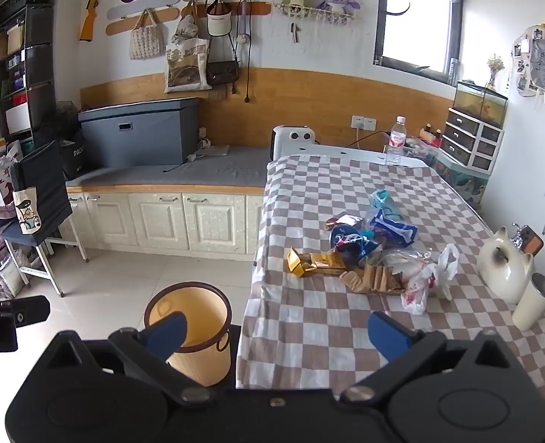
Estimate how far from the lens the counter near (311, 345) is. Give it in inches. Leave out the unit.
14
Which has the lower depth value, the white plastic bag near (430, 281) or the teal wrapper near (381, 200)?
white plastic bag
Please determine how far apart the yellow box near (300, 264) and the black bag near (75, 157) are. Give it in inches. Leave out the unit.
64
Do you think the point at (140, 357) or the point at (143, 218) is closer to the camera?
point at (140, 357)
Tell me the distance from the camera to the point at (229, 235). Give it in inches. Leave out the unit.
61
